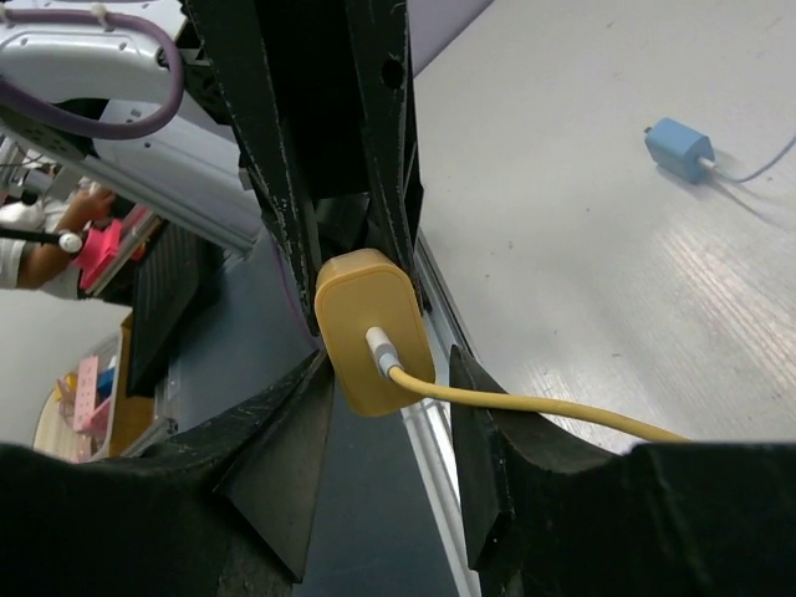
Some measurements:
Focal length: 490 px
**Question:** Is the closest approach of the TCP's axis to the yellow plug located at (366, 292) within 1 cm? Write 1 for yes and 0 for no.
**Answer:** 0

